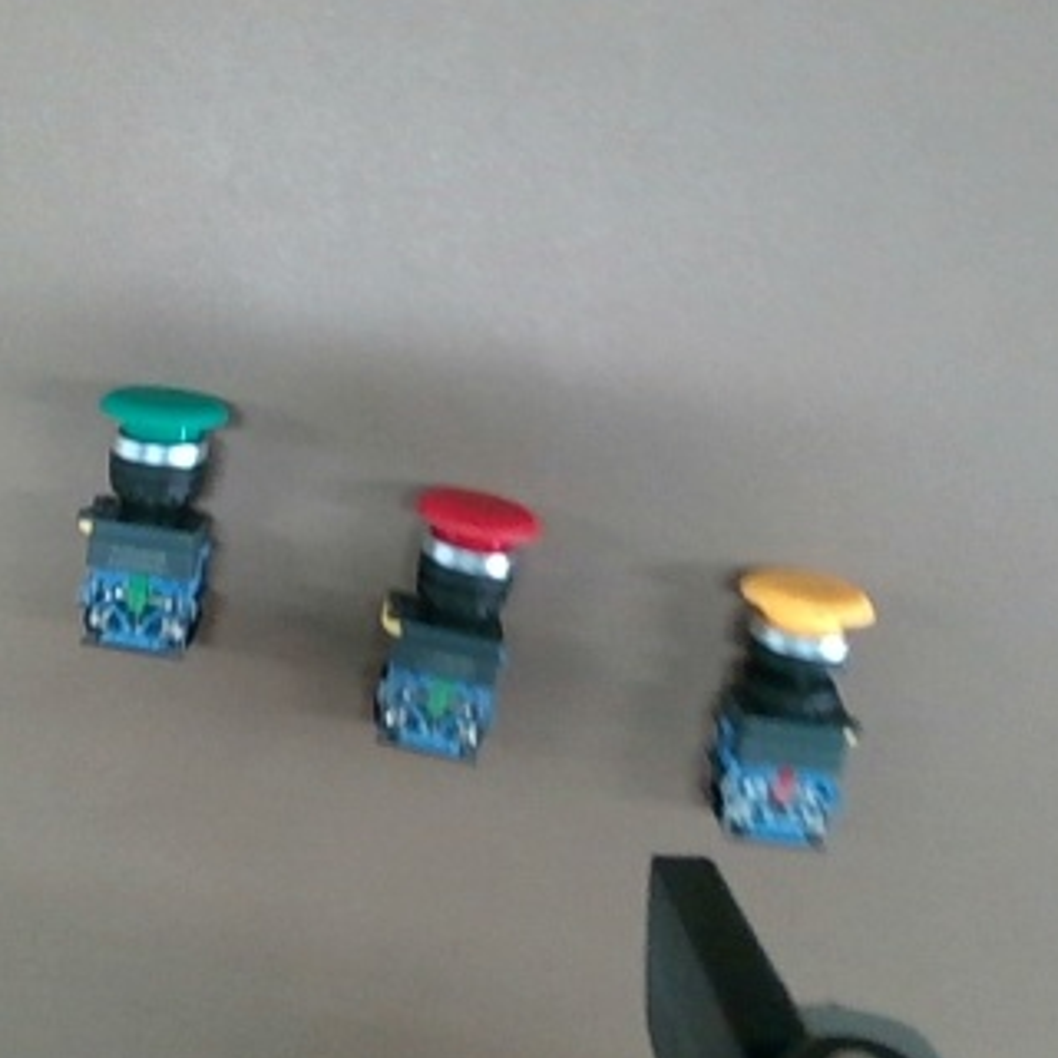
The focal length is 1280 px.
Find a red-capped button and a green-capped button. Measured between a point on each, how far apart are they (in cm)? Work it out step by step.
Red-capped button: pixel (467, 517), depth: about 38.2 cm
Green-capped button: pixel (150, 414), depth: about 37.5 cm
Offset across the image: about 9.8 cm
Depth offset = 38.2 - 37.5 = 0.7 cm
Straight-line distance = sqrt(offset across the image^2 + depth offset^2) = sqrt(9.8^2 + 0.7^2) = 9.8 cm
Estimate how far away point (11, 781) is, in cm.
42.6
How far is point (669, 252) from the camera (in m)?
0.398
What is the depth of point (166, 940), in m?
0.431
